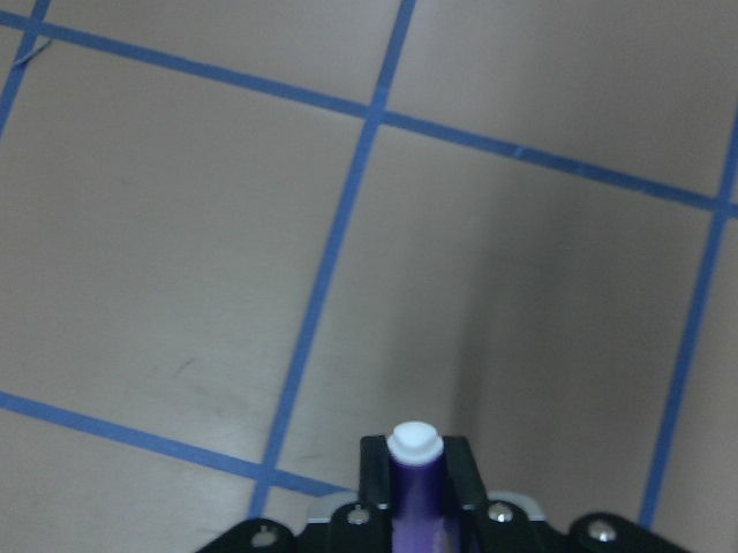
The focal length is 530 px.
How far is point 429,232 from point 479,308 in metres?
0.064

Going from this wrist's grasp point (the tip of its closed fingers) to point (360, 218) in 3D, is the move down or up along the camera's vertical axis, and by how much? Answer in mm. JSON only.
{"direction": "up", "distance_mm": 100}

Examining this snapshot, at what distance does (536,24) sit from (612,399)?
282 millimetres

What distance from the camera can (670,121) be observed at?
1.321 feet

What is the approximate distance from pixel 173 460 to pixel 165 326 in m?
0.087

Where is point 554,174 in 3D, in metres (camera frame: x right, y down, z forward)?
(0.133, -0.076, 0.391)

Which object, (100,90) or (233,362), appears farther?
(100,90)

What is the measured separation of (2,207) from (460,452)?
1.217ft

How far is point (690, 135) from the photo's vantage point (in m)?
0.402

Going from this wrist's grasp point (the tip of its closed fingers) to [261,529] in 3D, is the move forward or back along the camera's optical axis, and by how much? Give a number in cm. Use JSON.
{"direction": "back", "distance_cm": 5.3}

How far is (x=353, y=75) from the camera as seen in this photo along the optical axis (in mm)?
393

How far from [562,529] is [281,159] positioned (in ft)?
1.071

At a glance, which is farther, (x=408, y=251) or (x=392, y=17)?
(x=392, y=17)

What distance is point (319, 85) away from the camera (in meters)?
0.391

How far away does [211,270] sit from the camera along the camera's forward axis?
0.368 metres

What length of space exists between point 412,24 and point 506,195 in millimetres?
147

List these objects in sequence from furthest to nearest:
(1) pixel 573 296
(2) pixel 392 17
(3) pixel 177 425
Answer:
1. (2) pixel 392 17
2. (1) pixel 573 296
3. (3) pixel 177 425

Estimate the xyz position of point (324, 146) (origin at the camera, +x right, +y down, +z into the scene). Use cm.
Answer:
(-3.4, -9.5, 38.7)

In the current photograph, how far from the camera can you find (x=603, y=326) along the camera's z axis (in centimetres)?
37.3

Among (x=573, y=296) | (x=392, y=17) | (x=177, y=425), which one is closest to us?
(x=177, y=425)

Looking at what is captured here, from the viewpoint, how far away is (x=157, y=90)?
38.7 centimetres

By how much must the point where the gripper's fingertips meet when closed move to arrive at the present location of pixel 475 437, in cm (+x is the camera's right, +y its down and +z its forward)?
(5.7, 4.8, 19.6)

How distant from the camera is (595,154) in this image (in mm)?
395

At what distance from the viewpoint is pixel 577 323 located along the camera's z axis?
0.373 m

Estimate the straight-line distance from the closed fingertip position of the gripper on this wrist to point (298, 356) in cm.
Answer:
20.9

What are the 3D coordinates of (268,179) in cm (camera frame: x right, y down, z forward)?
(-7.4, -7.1, 38.1)

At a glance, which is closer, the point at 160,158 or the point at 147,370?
the point at 147,370
